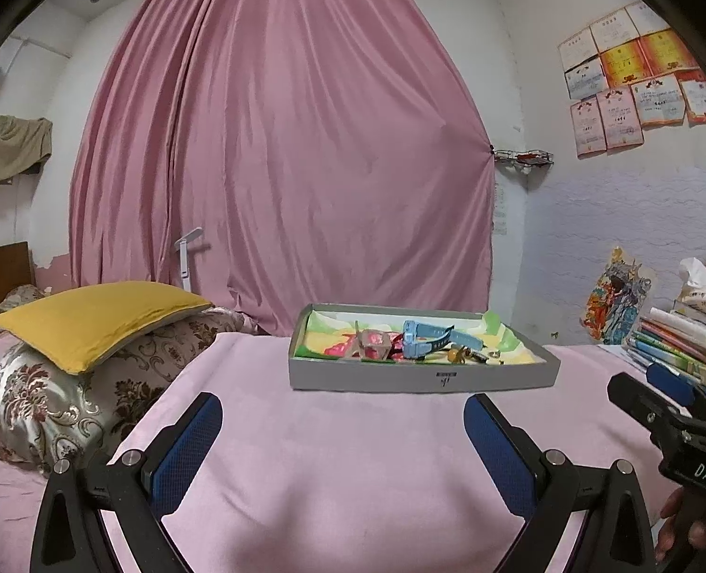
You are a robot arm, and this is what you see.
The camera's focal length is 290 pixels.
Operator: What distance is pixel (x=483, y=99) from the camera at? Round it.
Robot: ~1.2 m
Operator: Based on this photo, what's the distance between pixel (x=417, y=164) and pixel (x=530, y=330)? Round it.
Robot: ~1.0 m
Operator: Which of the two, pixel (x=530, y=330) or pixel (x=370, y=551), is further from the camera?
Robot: pixel (x=530, y=330)
